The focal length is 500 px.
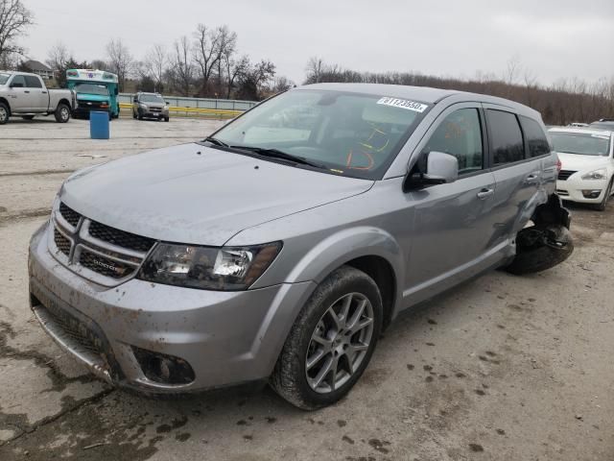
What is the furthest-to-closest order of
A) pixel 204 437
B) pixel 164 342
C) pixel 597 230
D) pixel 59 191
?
pixel 597 230, pixel 59 191, pixel 204 437, pixel 164 342

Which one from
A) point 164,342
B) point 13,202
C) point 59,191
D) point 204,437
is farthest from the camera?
point 13,202

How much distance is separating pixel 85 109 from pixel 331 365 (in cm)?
2387

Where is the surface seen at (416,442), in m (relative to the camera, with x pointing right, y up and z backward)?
(0.56, -1.08, -2.53)

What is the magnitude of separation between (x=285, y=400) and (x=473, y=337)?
1.81 metres

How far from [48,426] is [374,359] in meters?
1.92

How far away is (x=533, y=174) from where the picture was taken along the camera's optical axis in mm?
4520

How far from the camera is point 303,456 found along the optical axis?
2354mm

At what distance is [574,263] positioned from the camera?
5.95 m

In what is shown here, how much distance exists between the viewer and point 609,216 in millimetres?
9148

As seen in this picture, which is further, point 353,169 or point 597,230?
point 597,230

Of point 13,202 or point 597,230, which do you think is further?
point 597,230

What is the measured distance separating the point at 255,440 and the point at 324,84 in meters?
2.81

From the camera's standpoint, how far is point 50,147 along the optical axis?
1219 cm

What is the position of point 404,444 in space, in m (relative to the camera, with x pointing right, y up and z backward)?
(0.49, -1.08, -2.51)

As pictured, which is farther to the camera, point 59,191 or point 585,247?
point 585,247

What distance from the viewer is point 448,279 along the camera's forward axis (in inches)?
140

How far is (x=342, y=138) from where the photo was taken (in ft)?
10.8

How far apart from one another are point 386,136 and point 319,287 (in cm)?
122

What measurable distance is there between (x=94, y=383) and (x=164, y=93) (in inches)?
2669

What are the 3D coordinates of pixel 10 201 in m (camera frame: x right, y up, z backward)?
(-3.87, 0.38, -6.46)

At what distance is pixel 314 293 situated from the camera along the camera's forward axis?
242cm

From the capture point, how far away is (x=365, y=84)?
3.96m
